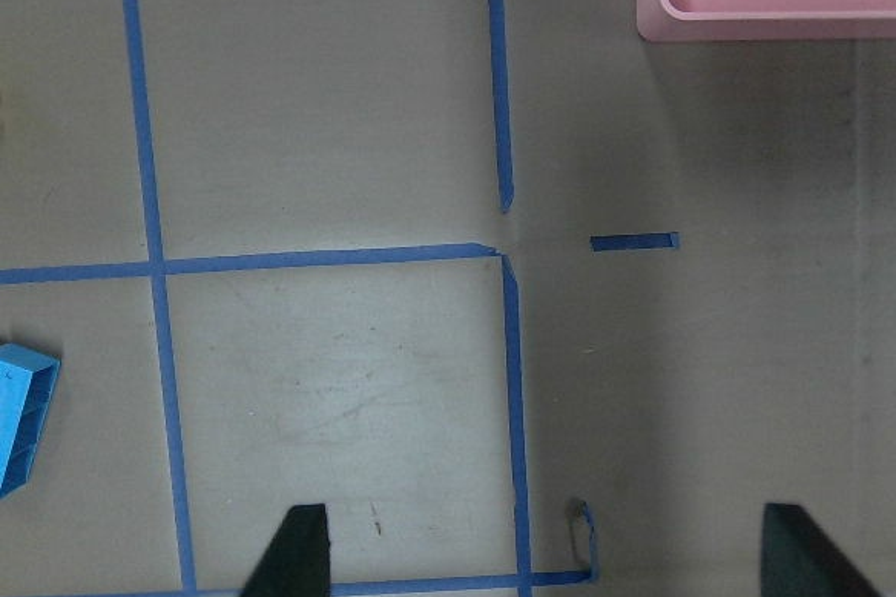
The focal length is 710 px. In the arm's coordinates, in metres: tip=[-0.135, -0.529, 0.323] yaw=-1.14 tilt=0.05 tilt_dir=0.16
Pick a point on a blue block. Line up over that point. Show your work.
Blue block: pixel (28, 372)
Spot straight below the gripper: (510, 313)
Error right in the image ~ -0.316 m
Error up in the image ~ -0.027 m
Image right, in the arm's axes = (cos(yaw), sin(yaw)) = (cos(-1.14), sin(-1.14)) = (0.418, -0.909)
Image up, in the arm's axes = (-sin(yaw), cos(yaw)) = (0.909, 0.418)
Move = error right * image right + error up * image up = -0.316 * (0.418, -0.909) + (-0.027) * (0.909, 0.418) = (-0.157, 0.276) m
New position = tip + move = (-0.135, -0.529) + (-0.157, 0.276) = (-0.292, -0.253) m
Distance to move = sqrt((-0.157)**2 + 0.276**2) = 0.318 m
Already lined up (within 0.02 m)? 0.318 >= 0.02, so no
